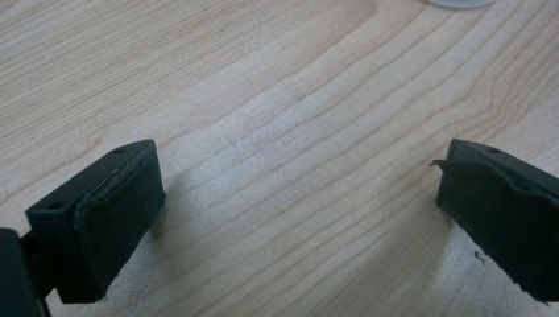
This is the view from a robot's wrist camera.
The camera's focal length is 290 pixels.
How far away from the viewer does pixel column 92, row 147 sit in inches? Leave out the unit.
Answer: 4.1
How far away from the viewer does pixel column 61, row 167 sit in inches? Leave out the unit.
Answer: 4.0
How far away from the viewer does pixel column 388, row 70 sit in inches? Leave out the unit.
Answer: 4.6
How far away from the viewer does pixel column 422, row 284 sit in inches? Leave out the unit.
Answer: 3.5
